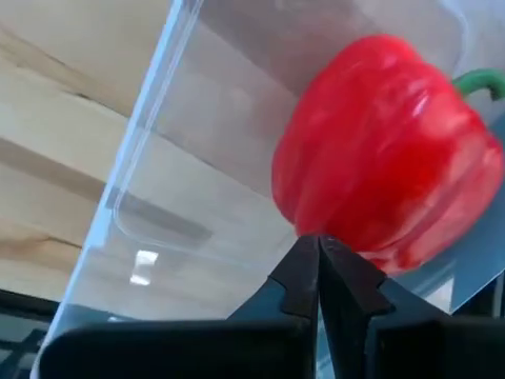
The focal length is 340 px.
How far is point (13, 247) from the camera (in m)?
0.171
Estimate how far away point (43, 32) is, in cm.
12.0
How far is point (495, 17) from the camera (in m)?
0.153
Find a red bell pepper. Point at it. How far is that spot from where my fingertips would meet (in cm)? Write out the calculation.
Where the fingertips would meet: pixel (324, 248), depth ≈ 10.9 cm
Red bell pepper: pixel (389, 174), depth ≈ 11.6 cm
Forward = object depth − fingertip depth = 11.6 − 10.9 = 0.7 cm
Right of the fingertips ≈ 2.3 cm
Down from the fingertips ≈ -2.4 cm
Distance = √(forward² + right² + down²) = √(0.7² + 2.3² + (-2.4)²) = 3.4 cm
